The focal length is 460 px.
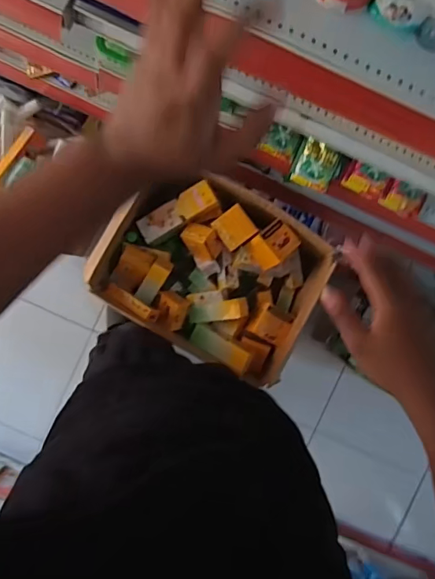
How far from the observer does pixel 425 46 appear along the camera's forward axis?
1.547 ft

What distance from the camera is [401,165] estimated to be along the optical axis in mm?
685

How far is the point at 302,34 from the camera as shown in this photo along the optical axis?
18.68 inches

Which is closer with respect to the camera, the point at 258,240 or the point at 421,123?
the point at 421,123

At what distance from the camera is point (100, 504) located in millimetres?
451

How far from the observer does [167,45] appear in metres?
0.282

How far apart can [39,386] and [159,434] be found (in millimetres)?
1077

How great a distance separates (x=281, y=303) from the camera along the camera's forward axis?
1.048m

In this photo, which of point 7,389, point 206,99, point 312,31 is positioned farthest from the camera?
point 7,389

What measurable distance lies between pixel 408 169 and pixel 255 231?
1.066ft

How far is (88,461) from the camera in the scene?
454 mm

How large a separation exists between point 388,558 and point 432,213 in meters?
1.105

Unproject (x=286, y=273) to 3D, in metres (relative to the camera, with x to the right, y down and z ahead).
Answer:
(0.147, -0.034, 0.991)

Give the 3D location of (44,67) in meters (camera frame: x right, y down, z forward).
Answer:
(-0.388, -0.500, 1.038)

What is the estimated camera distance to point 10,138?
110.4cm

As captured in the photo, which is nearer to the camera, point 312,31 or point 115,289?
point 312,31

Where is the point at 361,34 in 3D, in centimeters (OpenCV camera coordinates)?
(14.7, -26.1, 47.1)

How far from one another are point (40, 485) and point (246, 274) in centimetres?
69.4

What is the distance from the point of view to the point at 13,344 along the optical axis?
140.2 cm

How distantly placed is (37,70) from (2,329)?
28.89 inches

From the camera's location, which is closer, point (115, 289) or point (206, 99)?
point (206, 99)

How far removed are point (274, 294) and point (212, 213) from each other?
0.237 meters

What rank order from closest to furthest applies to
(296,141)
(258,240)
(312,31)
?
1. (312,31)
2. (296,141)
3. (258,240)
